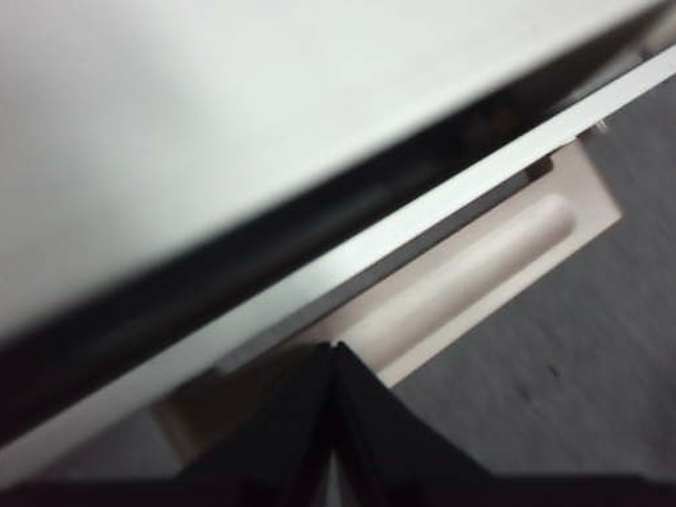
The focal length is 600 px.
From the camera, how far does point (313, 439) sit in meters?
0.097

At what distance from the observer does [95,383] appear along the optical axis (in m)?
0.111

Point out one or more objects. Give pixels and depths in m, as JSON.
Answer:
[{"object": "handle", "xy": [481, 276], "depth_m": 0.146}]

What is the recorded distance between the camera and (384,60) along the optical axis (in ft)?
0.478

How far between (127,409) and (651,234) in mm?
391

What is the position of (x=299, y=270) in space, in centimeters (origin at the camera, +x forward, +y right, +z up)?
(11.8, -0.8, -0.3)

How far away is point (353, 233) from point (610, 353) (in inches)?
11.85

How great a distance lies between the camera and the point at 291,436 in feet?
0.298

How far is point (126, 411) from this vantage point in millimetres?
105

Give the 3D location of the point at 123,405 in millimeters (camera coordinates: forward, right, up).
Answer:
(104, -37, -26)

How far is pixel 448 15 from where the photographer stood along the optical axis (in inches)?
6.07

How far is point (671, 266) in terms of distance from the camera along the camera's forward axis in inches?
15.81

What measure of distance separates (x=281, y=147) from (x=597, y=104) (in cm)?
7.3

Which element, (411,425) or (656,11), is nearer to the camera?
(411,425)

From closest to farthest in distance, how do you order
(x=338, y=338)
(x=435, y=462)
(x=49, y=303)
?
(x=435, y=462) → (x=49, y=303) → (x=338, y=338)

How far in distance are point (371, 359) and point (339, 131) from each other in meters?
0.053

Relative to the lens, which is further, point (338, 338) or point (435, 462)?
point (338, 338)

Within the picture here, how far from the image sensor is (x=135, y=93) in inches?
5.06
